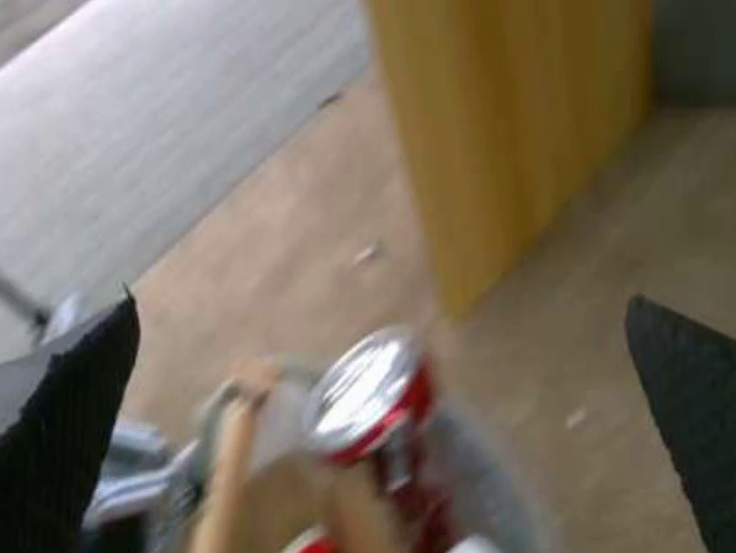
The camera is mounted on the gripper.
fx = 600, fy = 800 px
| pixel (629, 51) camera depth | 826 mm |
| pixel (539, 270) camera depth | 764 mm |
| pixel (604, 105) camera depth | 819 mm |
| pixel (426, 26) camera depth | 616 mm |
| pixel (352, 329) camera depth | 833 mm |
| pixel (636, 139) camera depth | 849 mm |
